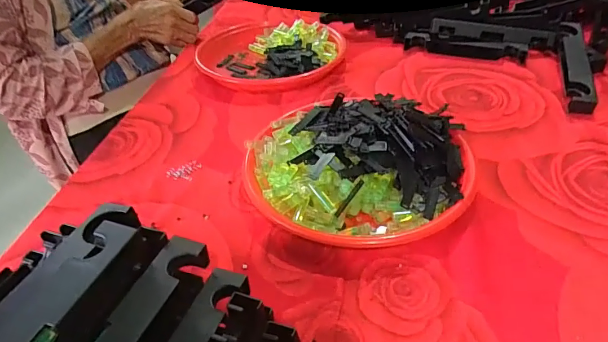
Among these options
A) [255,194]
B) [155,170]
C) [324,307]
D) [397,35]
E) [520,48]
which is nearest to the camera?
[324,307]

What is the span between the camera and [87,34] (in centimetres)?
76.6

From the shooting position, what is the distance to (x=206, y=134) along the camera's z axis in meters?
0.581

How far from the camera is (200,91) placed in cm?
66.5

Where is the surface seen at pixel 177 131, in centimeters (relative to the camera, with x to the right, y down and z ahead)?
(-17.5, -5.5, 59.0)

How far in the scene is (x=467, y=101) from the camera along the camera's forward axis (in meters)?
0.606

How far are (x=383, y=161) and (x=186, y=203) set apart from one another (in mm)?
224

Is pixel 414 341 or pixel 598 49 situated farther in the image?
pixel 598 49

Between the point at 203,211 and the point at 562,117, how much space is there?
47.1 cm

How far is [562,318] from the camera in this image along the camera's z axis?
35.3cm

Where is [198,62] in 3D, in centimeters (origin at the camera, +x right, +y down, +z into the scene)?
(-17.4, -17.8, 70.0)

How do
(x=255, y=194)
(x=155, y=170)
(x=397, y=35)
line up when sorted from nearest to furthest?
(x=255, y=194), (x=155, y=170), (x=397, y=35)

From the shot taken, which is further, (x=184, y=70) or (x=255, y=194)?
(x=184, y=70)

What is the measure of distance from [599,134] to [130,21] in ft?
2.465

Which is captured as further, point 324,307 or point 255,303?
point 324,307

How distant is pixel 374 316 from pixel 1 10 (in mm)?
710

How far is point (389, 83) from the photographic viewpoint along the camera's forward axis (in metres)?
0.653

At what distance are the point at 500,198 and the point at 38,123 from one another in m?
0.777

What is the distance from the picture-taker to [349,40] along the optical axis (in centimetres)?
77.3

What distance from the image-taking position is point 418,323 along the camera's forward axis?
1.161ft

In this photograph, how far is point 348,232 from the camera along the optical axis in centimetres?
42.8

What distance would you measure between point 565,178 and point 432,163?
15.6cm

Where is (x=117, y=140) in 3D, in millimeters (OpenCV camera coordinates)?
(-253, -42, 576)
